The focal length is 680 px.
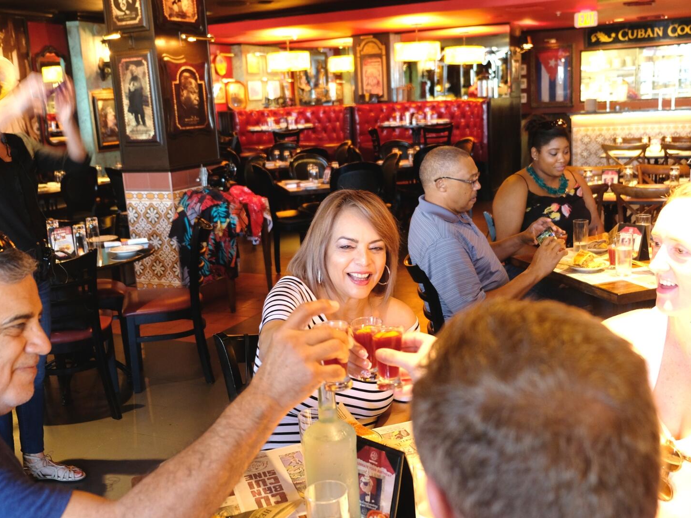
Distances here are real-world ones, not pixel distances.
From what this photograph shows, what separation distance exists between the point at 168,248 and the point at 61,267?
2574 mm

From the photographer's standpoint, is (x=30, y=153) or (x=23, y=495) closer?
(x=23, y=495)

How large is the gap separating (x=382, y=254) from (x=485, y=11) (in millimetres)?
10693

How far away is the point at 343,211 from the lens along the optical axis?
2238 millimetres

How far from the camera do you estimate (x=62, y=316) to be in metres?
3.71

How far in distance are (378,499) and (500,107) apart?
39.6 ft

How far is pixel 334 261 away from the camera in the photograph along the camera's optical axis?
2.22 meters

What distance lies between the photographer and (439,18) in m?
12.4

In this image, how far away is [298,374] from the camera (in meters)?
1.24

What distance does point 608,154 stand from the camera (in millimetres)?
8212

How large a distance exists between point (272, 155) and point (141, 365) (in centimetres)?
627

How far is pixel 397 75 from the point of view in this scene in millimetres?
13688

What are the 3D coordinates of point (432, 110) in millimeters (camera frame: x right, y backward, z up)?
(1621, -12762, 2787)

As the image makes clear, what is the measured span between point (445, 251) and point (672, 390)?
1.51 meters

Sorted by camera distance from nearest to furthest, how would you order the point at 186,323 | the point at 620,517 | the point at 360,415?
the point at 620,517
the point at 360,415
the point at 186,323

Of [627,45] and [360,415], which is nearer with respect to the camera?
[360,415]

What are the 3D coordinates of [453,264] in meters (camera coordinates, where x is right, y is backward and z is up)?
(0.48, -3.04, -0.03)

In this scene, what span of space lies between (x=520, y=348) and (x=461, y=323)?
3.3 inches

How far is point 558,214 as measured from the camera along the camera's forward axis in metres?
4.12

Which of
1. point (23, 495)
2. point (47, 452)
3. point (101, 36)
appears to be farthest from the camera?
point (101, 36)

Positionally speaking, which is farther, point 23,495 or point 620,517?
point 23,495

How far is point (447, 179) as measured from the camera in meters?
3.26

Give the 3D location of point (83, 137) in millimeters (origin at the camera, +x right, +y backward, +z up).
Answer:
(-4317, -11297, 2006)
